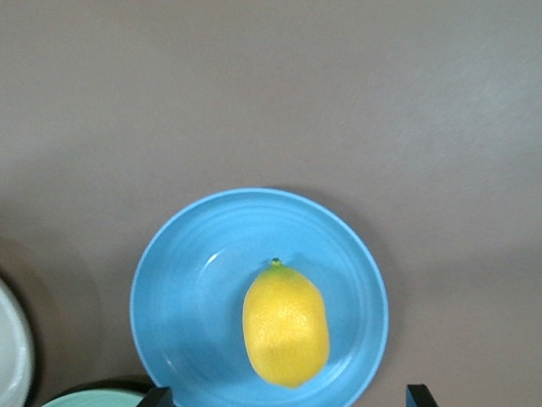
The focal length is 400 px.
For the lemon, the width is 56 millimeters.
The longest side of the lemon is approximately 90 millimeters.
